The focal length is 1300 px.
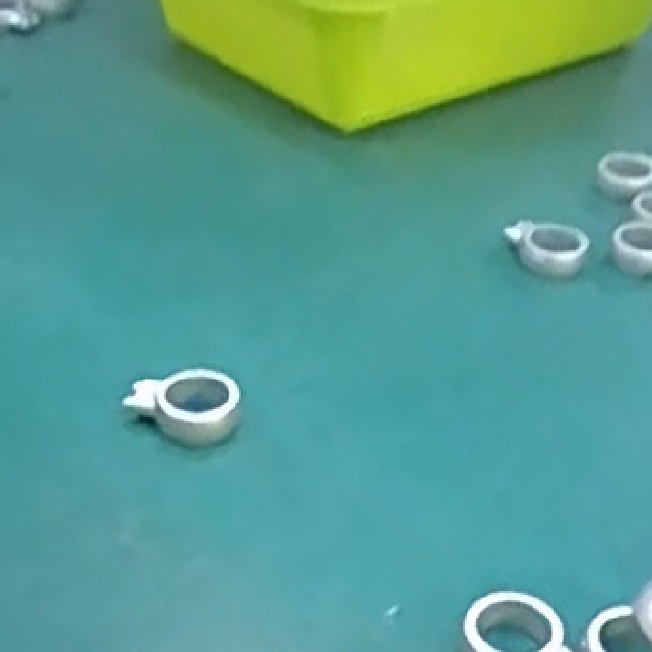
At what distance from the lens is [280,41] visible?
1.797ft

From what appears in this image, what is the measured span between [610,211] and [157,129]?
0.648 feet

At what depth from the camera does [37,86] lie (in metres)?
0.61

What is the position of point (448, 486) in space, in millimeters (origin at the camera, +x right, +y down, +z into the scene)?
(37, 48, 386)

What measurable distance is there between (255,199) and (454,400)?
0.480ft

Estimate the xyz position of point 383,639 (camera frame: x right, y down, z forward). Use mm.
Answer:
(15, 81, 334)

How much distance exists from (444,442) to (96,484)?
4.20 inches

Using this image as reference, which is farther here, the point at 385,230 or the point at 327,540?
the point at 385,230

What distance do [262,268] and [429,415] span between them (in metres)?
0.10

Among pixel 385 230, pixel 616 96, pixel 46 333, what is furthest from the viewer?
pixel 616 96

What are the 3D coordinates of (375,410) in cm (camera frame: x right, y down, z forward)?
(1.6, 2.7, 41.4)

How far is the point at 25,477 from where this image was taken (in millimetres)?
381

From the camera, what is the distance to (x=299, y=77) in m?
0.56

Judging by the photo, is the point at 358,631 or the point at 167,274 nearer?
the point at 358,631

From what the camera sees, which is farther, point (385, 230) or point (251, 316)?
point (385, 230)

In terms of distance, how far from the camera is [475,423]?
1.358 feet

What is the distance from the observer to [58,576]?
351mm

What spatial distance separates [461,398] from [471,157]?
180 millimetres

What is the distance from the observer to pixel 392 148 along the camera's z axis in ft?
1.91

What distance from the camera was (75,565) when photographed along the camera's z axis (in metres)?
0.35

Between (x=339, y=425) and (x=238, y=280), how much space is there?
0.09 meters

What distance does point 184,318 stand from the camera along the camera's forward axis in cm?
45.1

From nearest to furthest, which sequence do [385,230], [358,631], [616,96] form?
[358,631], [385,230], [616,96]
